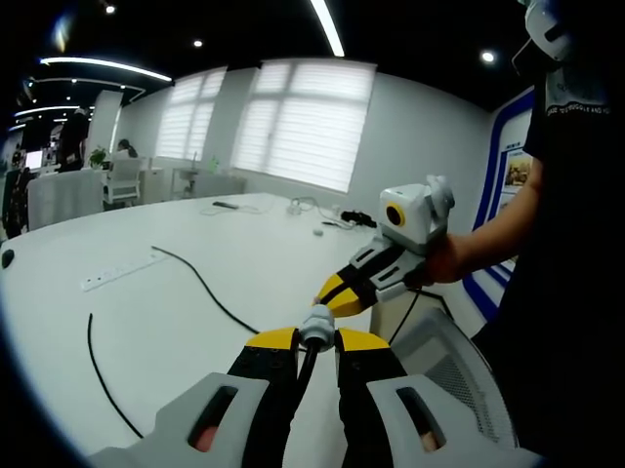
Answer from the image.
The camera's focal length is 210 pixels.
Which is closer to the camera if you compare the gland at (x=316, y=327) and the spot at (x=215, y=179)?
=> the gland at (x=316, y=327)
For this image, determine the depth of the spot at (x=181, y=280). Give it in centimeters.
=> 43 cm
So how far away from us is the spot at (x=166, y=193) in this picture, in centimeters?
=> 290 cm
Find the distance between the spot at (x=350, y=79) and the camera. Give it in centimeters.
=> 208 cm
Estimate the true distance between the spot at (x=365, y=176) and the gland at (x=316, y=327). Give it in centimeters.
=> 237 cm
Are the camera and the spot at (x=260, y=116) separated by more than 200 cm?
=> yes
